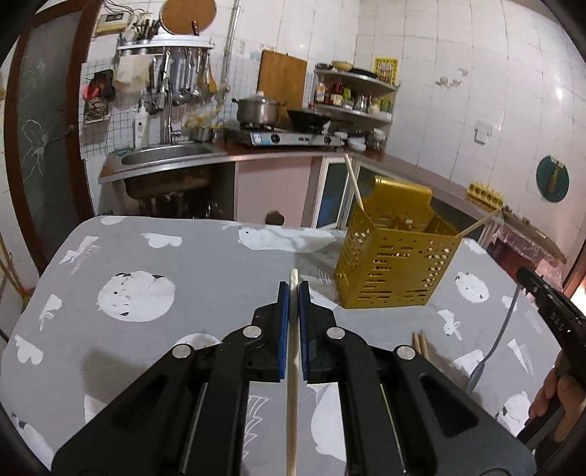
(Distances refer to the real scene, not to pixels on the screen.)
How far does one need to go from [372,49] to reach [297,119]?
4.199ft

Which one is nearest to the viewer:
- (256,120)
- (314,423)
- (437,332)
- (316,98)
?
(314,423)

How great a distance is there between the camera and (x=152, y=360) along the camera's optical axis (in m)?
0.177

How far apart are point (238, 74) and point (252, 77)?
0.369 feet

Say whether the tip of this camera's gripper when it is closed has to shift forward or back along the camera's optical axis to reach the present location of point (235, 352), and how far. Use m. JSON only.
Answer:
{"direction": "back", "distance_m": 0.070}

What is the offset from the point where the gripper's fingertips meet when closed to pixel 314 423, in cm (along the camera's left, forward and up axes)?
(-2.0, 2.5, -14.3)

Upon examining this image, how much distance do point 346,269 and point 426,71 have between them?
2014 mm

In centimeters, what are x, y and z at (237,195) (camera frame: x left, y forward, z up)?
(27.0, 107.1, 18.4)

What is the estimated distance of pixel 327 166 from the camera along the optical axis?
1.378 m

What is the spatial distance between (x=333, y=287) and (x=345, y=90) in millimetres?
1891

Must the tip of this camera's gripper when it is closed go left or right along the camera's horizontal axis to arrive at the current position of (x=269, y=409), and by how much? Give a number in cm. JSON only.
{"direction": "left", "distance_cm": 2.2}

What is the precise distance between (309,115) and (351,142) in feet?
1.562

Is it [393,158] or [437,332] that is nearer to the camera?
[437,332]

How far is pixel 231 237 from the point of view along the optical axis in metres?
0.385

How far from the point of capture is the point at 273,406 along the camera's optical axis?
0.167 m

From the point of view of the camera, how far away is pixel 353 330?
259mm

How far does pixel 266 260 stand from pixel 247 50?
5.068 ft

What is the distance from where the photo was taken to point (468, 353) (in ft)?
0.724

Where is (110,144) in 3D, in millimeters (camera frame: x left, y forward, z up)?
(1070, 922, 519)

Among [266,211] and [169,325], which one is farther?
[266,211]

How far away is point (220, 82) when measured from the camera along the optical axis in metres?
1.166

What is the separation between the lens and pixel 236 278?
309mm

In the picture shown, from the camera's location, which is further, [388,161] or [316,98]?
[316,98]

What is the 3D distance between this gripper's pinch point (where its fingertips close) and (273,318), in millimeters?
50

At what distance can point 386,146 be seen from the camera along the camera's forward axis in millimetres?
1833

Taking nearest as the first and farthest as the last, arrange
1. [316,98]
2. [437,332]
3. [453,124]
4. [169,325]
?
[169,325] → [437,332] → [453,124] → [316,98]

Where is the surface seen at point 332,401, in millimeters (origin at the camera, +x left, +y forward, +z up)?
(-39, 178, -168)
